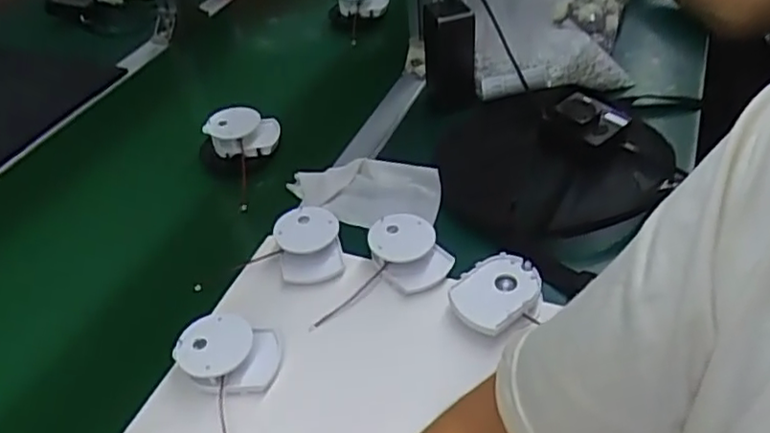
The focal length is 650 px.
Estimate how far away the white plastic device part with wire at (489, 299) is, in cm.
57.0
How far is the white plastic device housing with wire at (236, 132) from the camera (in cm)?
77.7
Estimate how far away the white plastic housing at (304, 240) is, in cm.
63.1
